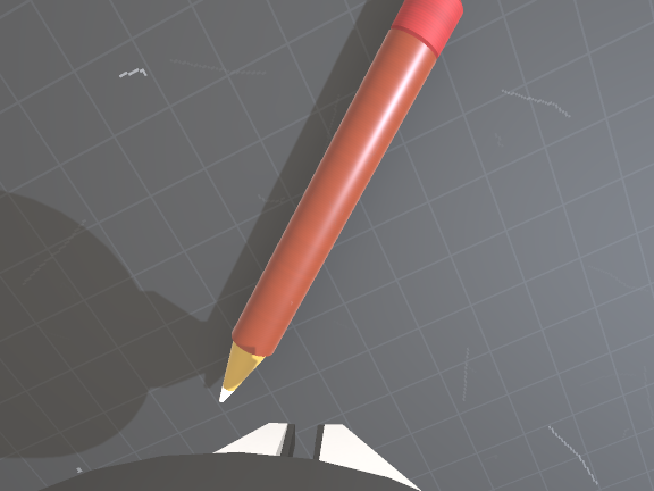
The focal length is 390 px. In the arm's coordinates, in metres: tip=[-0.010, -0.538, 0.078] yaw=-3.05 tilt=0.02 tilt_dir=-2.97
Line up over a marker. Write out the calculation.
Marker: pixel (341, 179)
Going straight down, the gripper lands at: (316, 360)
Offset right in the picture ≈ 0.007 m
Offset up in the picture ≈ 0.064 m
Picture right, in the arm's axes = (cos(yaw), sin(yaw)) = (cos(-3.05), sin(-3.05)) = (-0.996, -0.091)
Picture up, in the arm's axes = (-sin(yaw), cos(yaw)) = (0.091, -0.996)
Move = offset right × picture right + offset up × picture up = 0.007 × (-0.996, -0.091) + 0.064 × (0.091, -0.996) = (-0.001, -0.064) m
Goal = tip + move = (-0.010, -0.538) + (-0.001, -0.064) = (-0.011, -0.602) m
Length of the move = √((-0.001)² + (-0.064)²) = 0.064 m
Lined up already (within 0.02 m)? 0.064 ≥ 0.02, so no
